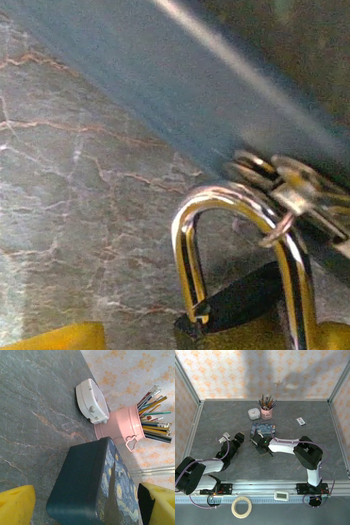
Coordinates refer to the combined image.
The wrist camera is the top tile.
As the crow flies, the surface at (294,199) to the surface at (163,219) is 5 centimetres.
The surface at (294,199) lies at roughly 6 centimetres from the camera.
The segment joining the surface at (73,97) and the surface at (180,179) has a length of 3 centimetres.
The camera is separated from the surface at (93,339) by 8 centimetres.
